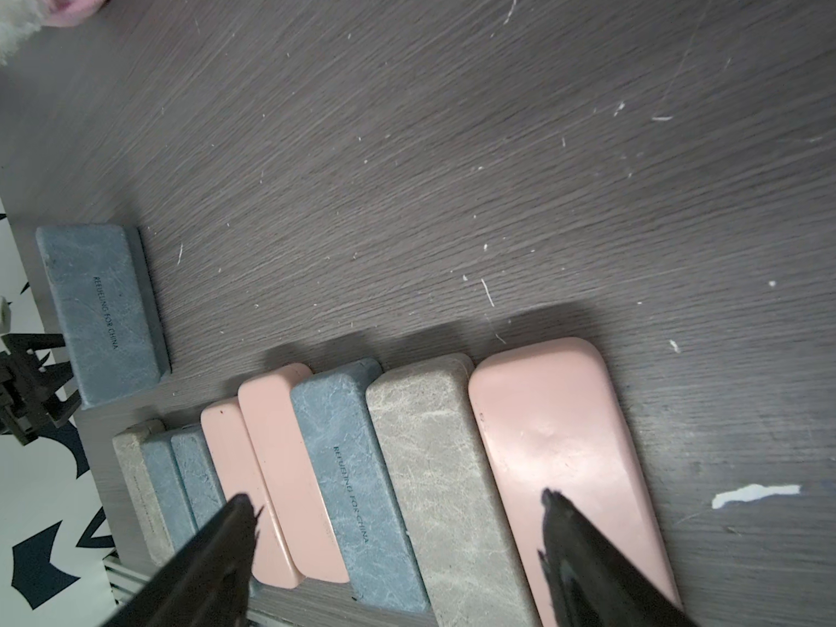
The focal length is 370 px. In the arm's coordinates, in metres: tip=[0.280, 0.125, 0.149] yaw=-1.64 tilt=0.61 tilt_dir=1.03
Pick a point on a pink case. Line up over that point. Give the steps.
Pink case: pixel (557, 441)
Spot straight below the gripper: (522, 374)
Gap right in the picture ≈ 0.019 m
Gap up in the picture ≈ -0.027 m
Picture right, in the arm's axes = (cos(yaw), sin(yaw)) = (cos(-1.64), sin(-1.64)) = (-0.069, -0.998)
Picture up, in the arm's axes = (-sin(yaw), cos(yaw)) = (0.998, -0.069)
Move = gap right × picture right + gap up × picture up = 0.019 × (-0.069, -0.998) + (-0.027) × (0.998, -0.069) = (-0.028, -0.017) m
Goal = tip + move = (0.280, 0.125) + (-0.028, -0.017) = (0.252, 0.108) m
Distance to move = √((-0.028)² + (-0.017)²) = 0.033 m
Lined up before the move (within 0.02 m)? 0.033 ≥ 0.02, so no
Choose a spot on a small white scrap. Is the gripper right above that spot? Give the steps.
Small white scrap: pixel (754, 491)
Spot straight below the gripper: (522, 374)
Gap right in the picture ≈ 0.098 m
Gap up in the picture ≈ -0.043 m
Picture right, in the arm's axes = (cos(yaw), sin(yaw)) = (cos(-1.64), sin(-1.64)) = (-0.069, -0.998)
Picture up, in the arm's axes = (-sin(yaw), cos(yaw)) = (0.998, -0.069)
Move = gap right × picture right + gap up × picture up = 0.098 × (-0.069, -0.998) + (-0.043) × (0.998, -0.069) = (-0.050, -0.095) m
Goal = tip + move = (0.280, 0.125) + (-0.050, -0.095) = (0.230, 0.030) m
Distance to move = √((-0.050)² + (-0.095)²) = 0.107 m
Lined up (within 0.02 m)? 0.107 ≥ 0.02, so no
